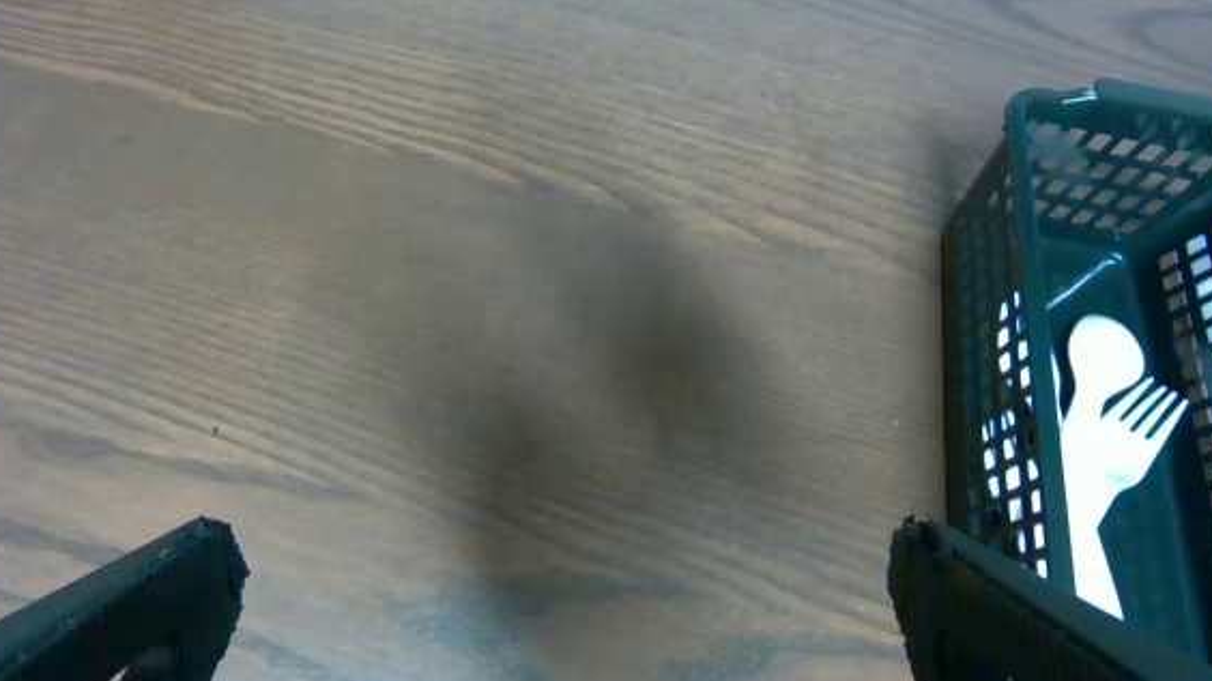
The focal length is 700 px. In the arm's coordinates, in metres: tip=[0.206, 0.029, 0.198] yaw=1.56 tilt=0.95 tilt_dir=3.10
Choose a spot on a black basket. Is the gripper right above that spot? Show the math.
Black basket: pixel (1097, 224)
Where the gripper would land: (528, 641)
Offset right in the image ≈ 0.291 m
Offset up in the image ≈ 0.200 m
Image right, in the arm's axes = (cos(yaw), sin(yaw)) = (cos(1.56), sin(1.56)) = (0.011, 1.000)
Image up, in the arm's axes = (-sin(yaw), cos(yaw)) = (-1.000, 0.011)
Move = offset right * image right + offset up * image up = 0.291 * (0.011, 1.000) + 0.200 * (-1.000, 0.011) = (-0.197, 0.293) m
New position = tip + move = (0.206, 0.029) + (-0.197, 0.293) = (0.009, 0.322) m
Length of the move = sqrt((-0.197)^2 + 0.293^2) = 0.353 m
Lined up (within 0.02 m)? 0.353 >= 0.02, so no
